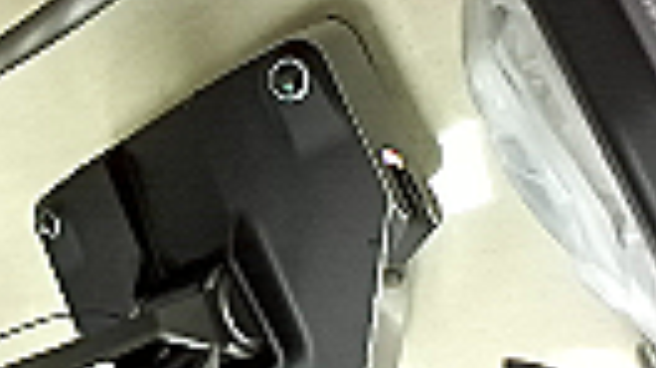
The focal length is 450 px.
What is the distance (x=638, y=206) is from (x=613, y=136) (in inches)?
1.28

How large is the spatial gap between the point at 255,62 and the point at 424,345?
66.8 cm

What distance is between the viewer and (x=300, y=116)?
576mm

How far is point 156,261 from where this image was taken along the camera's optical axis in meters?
0.73

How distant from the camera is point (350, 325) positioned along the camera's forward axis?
0.59 metres

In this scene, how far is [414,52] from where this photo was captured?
0.79m

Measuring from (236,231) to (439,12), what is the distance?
49.3 centimetres

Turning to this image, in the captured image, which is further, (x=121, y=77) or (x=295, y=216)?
(x=121, y=77)

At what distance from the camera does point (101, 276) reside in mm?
756

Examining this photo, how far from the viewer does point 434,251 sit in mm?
878

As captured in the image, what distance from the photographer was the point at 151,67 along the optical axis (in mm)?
953

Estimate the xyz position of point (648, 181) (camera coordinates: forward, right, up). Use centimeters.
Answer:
(19.9, 13.3, 0.1)

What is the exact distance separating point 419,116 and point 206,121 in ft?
1.27

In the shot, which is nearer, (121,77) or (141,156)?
(141,156)

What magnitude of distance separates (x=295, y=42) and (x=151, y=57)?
527mm

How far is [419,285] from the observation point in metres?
0.91

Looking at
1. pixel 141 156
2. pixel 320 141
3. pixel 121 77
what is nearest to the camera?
pixel 320 141

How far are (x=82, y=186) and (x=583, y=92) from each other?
760mm

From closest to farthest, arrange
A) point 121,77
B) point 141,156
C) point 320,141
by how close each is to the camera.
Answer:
point 320,141
point 141,156
point 121,77

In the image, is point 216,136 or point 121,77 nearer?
point 216,136

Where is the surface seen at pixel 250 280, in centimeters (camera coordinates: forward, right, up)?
(62.3, -10.8, -13.5)

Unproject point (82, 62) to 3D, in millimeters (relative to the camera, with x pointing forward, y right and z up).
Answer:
(1002, -575, 286)

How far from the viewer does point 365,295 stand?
581mm
